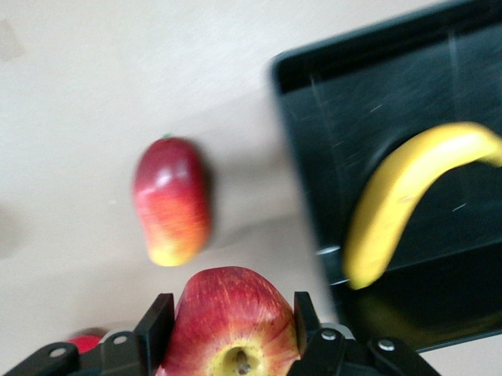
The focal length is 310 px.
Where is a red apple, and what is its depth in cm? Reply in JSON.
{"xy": [234, 328], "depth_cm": 13.1}
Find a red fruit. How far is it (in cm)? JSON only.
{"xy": [169, 189], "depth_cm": 24.8}
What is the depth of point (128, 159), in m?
0.297
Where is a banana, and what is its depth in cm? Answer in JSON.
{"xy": [447, 146], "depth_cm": 25.8}
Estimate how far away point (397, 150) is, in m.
0.280
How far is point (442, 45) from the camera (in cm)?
26.8
